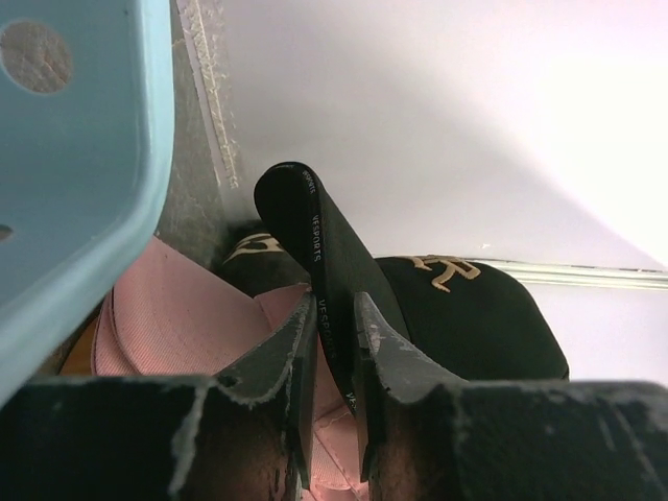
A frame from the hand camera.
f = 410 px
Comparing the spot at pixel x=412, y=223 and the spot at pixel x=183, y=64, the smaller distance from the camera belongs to the spot at pixel x=183, y=64.
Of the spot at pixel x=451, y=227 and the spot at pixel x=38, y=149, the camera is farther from the spot at pixel x=451, y=227.
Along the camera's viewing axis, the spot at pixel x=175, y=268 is 22 cm out.
